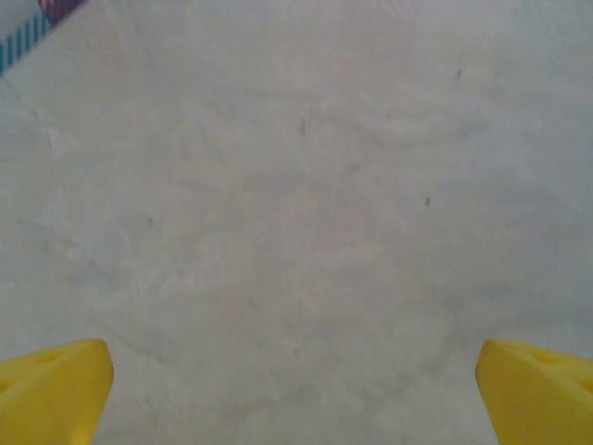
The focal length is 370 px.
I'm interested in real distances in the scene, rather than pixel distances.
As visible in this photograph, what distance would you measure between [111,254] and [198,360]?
0.067m

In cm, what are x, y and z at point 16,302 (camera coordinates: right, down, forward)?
(-11.7, 3.4, 15.4)

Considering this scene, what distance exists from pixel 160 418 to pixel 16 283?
93 millimetres

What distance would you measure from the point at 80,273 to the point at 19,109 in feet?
0.477

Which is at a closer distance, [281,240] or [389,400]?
[389,400]

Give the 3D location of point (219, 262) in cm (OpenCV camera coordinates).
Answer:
(-3.2, 1.7, 16.2)

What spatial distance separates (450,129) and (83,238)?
0.202 metres

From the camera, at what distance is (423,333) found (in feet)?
0.459

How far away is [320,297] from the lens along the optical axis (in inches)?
5.91

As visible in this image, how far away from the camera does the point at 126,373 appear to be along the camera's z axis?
0.135 meters

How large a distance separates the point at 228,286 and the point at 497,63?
0.230 m

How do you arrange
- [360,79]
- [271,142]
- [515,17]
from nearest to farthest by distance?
[271,142], [360,79], [515,17]

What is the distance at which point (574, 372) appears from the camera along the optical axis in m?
0.073

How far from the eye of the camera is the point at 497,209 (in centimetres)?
17.2

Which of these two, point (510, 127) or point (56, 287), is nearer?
point (56, 287)

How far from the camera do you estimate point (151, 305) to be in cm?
15.1

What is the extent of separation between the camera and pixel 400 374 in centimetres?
13.2

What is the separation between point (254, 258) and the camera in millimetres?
162

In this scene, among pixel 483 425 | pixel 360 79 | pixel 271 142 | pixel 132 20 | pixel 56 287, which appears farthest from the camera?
pixel 132 20

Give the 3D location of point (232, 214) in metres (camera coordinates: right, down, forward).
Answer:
(-0.029, -0.004, 0.177)

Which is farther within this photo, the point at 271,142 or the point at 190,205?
the point at 271,142

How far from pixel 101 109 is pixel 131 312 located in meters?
0.146

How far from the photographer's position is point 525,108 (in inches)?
8.45
